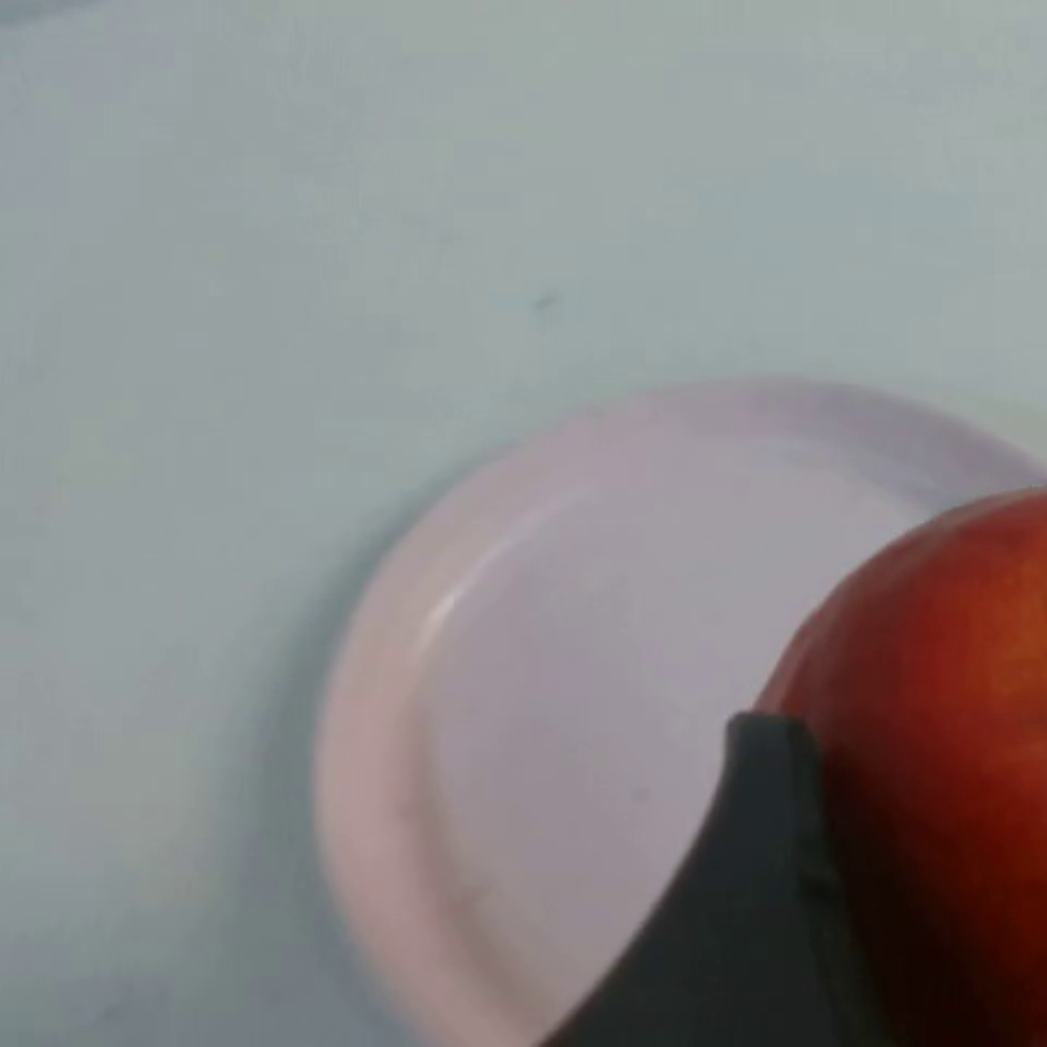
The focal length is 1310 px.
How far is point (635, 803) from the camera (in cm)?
29.6
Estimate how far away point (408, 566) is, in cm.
32.4
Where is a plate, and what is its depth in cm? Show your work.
Position in the image: (555, 648)
Opposite edges: (349, 929), (837, 384)
Size in the image = √((837 - 349)² + (929 - 384)²) = 732 px
True size ≈ 17.3 cm
Distance = focal length · true size / size in the image = 1310 · 17.3 / 732 = 31.0 cm
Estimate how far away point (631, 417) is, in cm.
34.4
